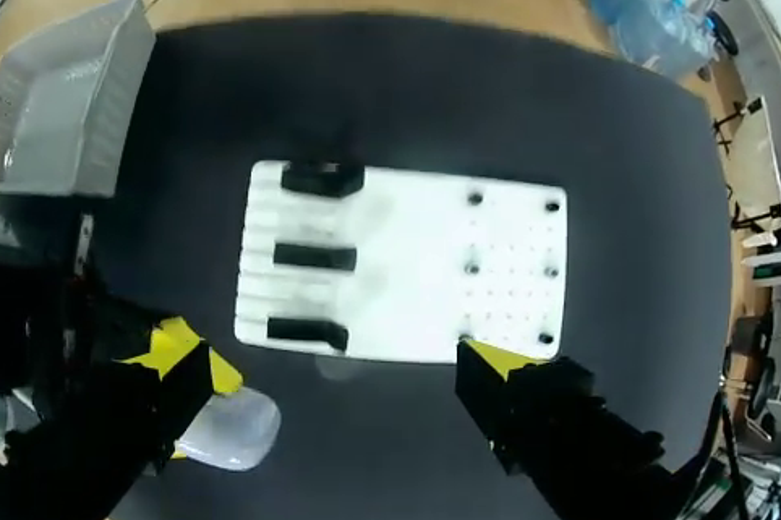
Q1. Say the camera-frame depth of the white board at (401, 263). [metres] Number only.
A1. 0.28

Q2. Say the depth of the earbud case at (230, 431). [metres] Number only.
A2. 0.10

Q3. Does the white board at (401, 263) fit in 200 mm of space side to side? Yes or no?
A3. yes

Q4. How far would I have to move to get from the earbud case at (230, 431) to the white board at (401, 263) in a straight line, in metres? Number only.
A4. 0.20

